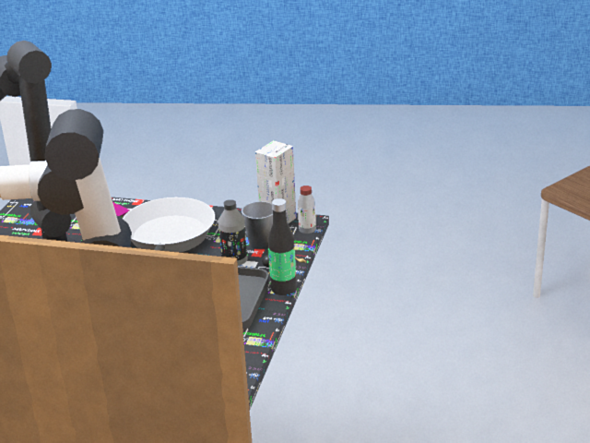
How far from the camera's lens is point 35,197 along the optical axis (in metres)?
2.048

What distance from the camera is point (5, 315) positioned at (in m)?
1.970

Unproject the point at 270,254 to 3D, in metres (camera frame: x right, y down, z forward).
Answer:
(-0.056, 0.075, 2.268)

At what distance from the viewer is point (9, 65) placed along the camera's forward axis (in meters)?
2.258

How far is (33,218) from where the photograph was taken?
243.2 cm

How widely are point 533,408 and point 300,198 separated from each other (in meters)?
1.307

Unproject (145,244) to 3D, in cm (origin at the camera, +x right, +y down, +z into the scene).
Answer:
(-37.0, 5.6, 245.9)

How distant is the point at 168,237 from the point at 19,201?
497 mm

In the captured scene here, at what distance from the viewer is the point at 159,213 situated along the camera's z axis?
2.643 metres

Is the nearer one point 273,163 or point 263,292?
point 263,292

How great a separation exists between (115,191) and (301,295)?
4.248 ft

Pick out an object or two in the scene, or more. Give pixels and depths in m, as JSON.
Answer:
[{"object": "box", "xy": [277, 175], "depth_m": 2.491}]

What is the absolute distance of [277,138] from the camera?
5215 millimetres

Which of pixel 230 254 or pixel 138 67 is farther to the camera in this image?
pixel 138 67

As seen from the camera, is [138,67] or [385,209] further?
[138,67]

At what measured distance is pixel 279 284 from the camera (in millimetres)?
2294

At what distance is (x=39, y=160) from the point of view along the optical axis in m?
2.332

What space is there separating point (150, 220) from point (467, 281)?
5.708ft
